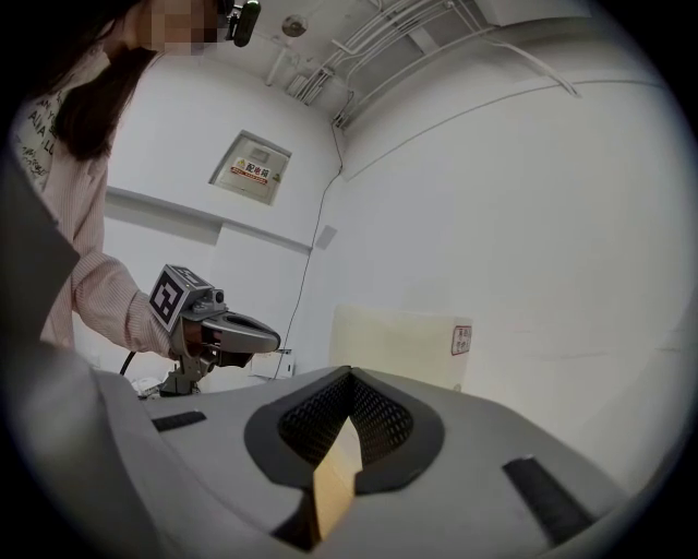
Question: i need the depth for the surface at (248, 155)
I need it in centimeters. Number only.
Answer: 97.3

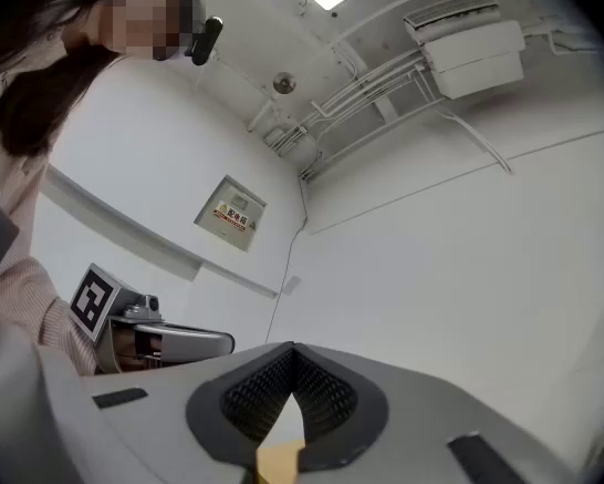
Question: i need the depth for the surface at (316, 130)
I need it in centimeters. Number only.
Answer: 176.1

